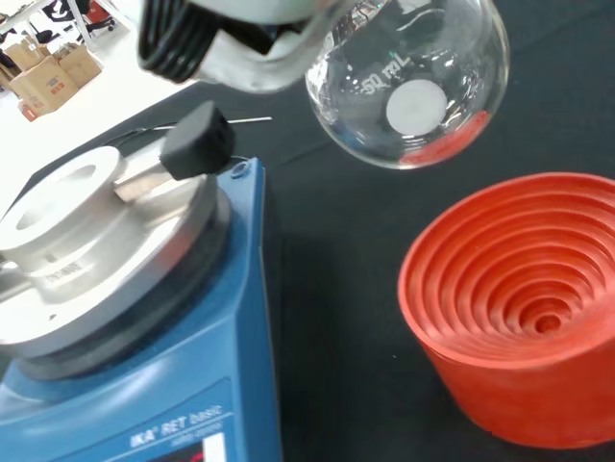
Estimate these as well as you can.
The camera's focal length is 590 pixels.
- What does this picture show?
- It shows a lab bench with a blue IKA hotplate stirrer holding a metal block, a round glass flask near the gripper, and a red ribbed flask stand on a black surface.
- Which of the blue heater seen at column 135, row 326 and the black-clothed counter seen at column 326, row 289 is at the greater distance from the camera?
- The black-clothed counter
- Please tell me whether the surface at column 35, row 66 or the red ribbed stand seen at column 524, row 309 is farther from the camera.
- The surface at column 35, row 66
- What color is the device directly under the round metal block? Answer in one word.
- Blue
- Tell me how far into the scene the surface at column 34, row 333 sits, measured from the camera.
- 265 mm
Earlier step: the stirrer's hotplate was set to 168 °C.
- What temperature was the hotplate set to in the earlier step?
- It was set to 168 °C.
